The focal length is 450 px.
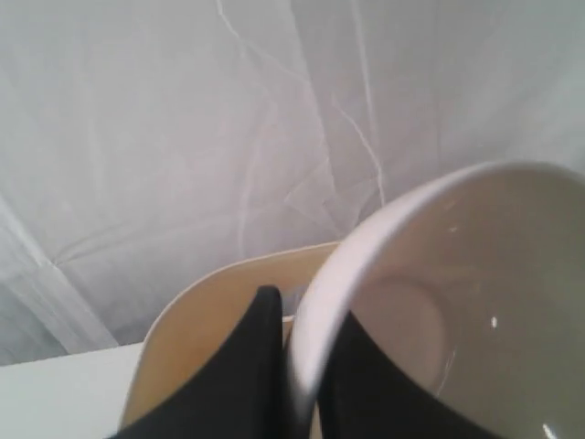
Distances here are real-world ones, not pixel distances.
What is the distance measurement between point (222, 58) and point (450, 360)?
250 mm

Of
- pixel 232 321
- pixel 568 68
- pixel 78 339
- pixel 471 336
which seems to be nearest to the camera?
pixel 471 336

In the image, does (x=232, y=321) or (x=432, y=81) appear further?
(x=432, y=81)

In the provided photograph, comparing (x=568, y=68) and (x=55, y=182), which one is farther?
(x=55, y=182)

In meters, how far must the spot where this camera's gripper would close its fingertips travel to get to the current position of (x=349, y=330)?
0.030

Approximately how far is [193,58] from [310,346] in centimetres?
27.8

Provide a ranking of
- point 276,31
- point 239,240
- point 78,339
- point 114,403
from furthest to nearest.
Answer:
point 78,339
point 239,240
point 114,403
point 276,31

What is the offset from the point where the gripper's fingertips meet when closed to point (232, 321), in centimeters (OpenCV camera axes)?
(-3.6, 4.1, 14.8)

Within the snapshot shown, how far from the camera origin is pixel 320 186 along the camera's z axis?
40.0 centimetres

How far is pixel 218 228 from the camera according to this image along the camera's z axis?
423 millimetres

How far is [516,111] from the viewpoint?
1.187 ft

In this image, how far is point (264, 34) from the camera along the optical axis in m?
0.313

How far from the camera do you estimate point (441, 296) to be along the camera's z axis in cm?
15.6

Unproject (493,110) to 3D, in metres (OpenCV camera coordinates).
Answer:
(0.161, -0.071, 0.361)

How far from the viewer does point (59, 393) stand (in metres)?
0.394

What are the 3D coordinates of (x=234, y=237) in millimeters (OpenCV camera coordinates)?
(-54, 37, 431)

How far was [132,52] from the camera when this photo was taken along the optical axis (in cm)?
31.7

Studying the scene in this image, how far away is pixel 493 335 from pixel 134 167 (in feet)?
1.005

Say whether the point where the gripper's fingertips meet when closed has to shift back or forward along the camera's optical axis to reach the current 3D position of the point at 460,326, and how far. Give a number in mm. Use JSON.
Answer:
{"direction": "forward", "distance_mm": 38}

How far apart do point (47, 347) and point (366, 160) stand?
409mm

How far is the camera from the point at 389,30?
316mm

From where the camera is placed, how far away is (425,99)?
0.352 m

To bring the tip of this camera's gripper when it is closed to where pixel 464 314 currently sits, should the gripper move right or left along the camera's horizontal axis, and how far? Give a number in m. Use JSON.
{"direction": "right", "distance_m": 0.058}

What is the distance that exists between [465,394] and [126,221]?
0.333 meters

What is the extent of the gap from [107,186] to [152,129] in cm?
7.1

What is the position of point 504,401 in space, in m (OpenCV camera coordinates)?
(0.072, 0.068, 0.153)

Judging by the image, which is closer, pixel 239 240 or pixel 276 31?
pixel 276 31
